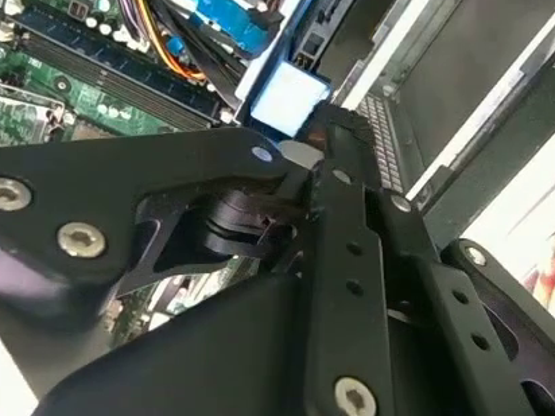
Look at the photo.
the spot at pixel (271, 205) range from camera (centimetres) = 11.2
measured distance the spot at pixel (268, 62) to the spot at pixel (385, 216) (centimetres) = 10.7
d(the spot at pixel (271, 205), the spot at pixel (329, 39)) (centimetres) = 10.5
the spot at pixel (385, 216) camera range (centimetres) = 12.2
